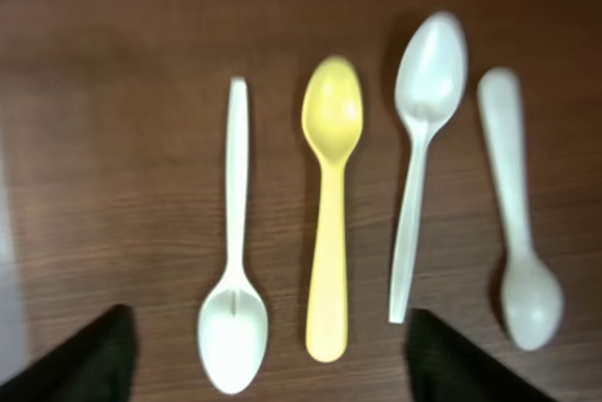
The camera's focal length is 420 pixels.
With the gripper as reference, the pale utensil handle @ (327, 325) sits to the right.
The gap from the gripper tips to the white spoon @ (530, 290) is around 19.8 centimetres.
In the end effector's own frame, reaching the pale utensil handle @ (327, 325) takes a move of 3.0 centimetres to the right, 9.2 centimetres down and 9.5 centimetres forward.
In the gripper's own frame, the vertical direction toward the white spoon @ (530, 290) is down.
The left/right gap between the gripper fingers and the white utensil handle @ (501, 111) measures 13.2 centimetres to the right.
